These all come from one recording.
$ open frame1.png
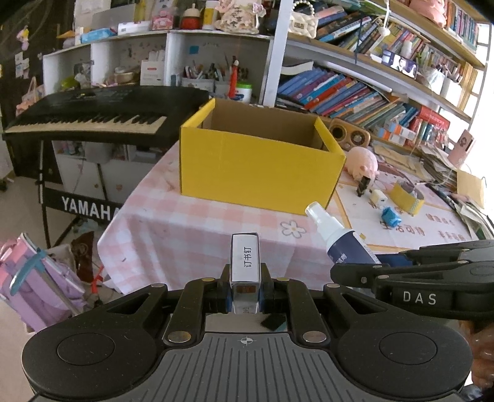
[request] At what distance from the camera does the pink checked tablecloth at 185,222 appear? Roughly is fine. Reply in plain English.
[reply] It's 0.32 m away.
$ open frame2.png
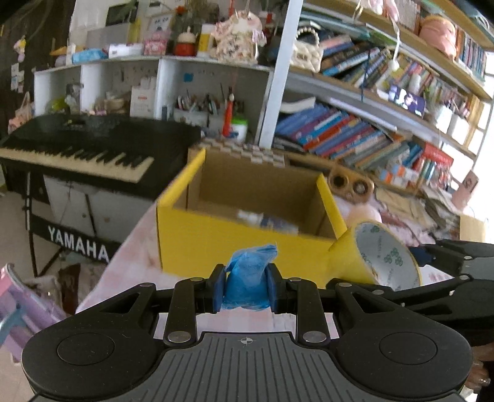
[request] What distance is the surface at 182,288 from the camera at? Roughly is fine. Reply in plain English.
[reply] Estimated at 0.09 m.
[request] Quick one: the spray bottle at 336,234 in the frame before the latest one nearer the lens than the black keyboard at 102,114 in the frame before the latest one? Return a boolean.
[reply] True
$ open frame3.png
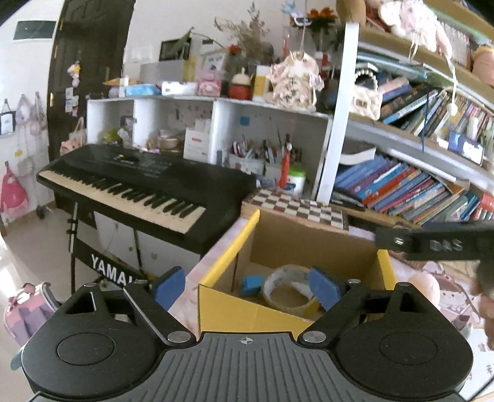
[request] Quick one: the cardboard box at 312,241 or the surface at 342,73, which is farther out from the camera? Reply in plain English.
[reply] I think the surface at 342,73.
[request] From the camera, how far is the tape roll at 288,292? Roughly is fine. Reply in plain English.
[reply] Approximately 0.38 m.
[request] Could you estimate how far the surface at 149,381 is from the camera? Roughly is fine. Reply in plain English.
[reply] The camera is 0.04 m from the surface at 149,381.
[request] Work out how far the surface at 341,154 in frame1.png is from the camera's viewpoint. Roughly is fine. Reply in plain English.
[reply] 0.30 m, roughly.
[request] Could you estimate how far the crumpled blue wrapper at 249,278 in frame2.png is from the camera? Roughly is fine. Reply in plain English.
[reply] The crumpled blue wrapper at 249,278 in frame2.png sits about 0.13 m away.
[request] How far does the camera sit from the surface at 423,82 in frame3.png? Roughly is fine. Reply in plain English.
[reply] Close to 0.46 m.
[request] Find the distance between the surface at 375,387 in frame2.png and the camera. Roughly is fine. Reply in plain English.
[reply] Close to 0.04 m.
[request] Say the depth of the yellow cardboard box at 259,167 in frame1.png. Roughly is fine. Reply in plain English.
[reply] Roughly 0.32 m.
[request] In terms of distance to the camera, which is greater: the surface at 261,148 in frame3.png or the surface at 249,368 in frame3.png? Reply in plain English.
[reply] The surface at 261,148 in frame3.png is the farther one.
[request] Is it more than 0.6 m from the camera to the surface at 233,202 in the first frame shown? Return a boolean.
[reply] False
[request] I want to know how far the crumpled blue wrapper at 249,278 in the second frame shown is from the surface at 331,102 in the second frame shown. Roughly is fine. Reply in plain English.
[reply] roughly 0.73 m
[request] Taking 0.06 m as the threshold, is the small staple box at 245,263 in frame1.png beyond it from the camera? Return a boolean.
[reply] True
